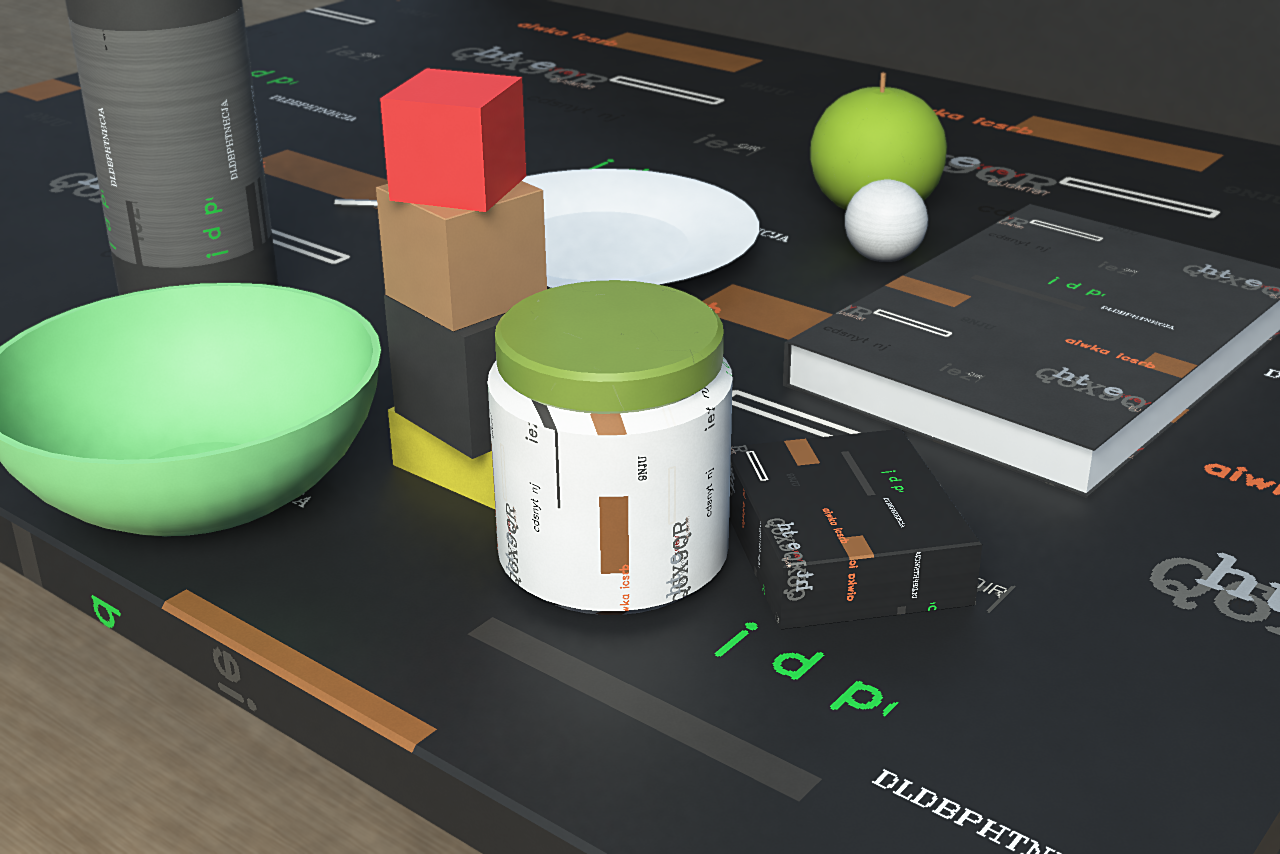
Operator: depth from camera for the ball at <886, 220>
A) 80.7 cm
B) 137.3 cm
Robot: A
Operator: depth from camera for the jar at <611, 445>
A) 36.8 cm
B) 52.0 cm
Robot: B
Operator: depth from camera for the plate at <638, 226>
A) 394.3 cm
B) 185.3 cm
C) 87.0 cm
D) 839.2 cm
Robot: C
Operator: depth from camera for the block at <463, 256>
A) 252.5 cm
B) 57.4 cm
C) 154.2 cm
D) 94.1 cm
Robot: B
